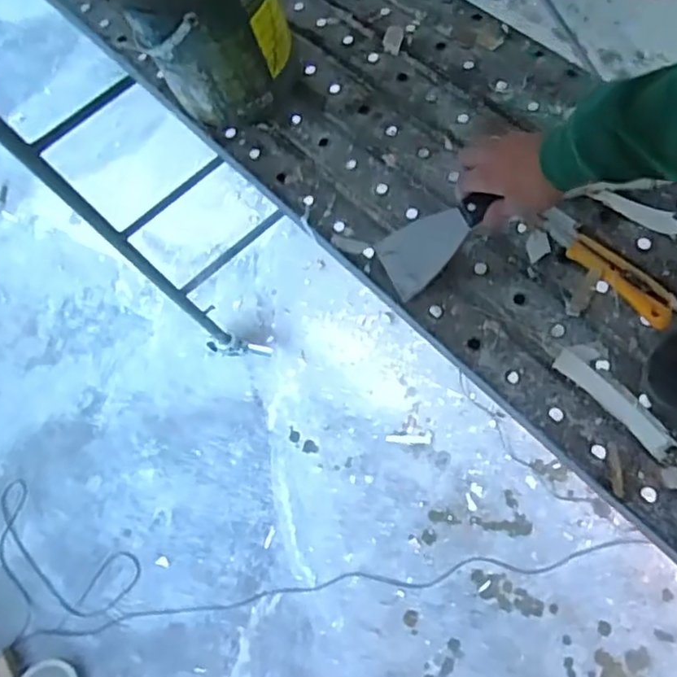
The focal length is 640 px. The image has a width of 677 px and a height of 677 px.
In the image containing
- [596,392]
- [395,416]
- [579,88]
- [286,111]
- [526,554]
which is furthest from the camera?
[395,416]

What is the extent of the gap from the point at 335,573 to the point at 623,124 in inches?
84.03

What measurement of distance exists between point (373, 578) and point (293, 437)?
58.6 cm

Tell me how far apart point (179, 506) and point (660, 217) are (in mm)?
2195

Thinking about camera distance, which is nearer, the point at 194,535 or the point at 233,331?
the point at 194,535

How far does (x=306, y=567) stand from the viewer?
92.74 inches

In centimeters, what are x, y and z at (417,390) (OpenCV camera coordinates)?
(32.0, 20.4, 256.5)

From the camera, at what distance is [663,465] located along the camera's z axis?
22.21 inches

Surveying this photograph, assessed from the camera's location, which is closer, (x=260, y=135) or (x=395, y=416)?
(x=260, y=135)

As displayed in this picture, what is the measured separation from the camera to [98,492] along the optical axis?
8.444 feet

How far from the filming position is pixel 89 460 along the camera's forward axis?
2.656 m

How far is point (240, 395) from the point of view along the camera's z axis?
2625 millimetres

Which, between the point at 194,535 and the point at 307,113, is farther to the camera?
the point at 194,535

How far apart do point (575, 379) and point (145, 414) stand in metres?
2.348

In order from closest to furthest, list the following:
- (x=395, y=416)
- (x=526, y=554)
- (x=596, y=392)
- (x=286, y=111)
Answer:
(x=596, y=392) → (x=286, y=111) → (x=526, y=554) → (x=395, y=416)

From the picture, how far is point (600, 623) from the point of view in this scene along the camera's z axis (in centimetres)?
211.7

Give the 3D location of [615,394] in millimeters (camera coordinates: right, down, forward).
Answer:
(261, 52, 592)

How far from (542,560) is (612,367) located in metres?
1.832

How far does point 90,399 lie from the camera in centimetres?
277.2

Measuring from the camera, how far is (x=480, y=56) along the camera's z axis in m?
0.772

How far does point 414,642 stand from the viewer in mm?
2208

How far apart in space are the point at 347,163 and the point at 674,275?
377 millimetres

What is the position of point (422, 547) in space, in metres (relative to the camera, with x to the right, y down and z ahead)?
(0.303, 0.731, 2.315)
